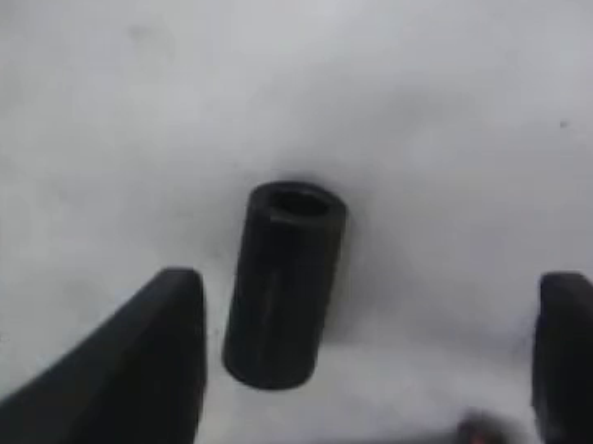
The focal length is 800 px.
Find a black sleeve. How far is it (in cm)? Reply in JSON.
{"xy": [282, 282], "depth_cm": 14.4}
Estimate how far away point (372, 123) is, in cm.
15.0
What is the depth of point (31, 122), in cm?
15.2
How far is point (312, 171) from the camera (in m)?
0.153
